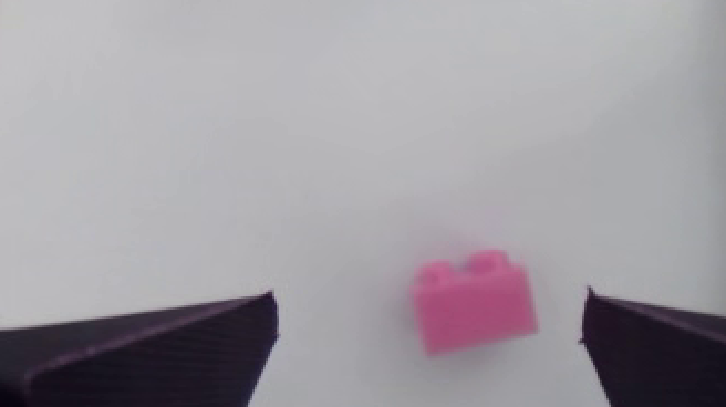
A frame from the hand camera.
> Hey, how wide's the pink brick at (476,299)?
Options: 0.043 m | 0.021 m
0.021 m
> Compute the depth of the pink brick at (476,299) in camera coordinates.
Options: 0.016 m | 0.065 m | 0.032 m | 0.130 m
0.130 m
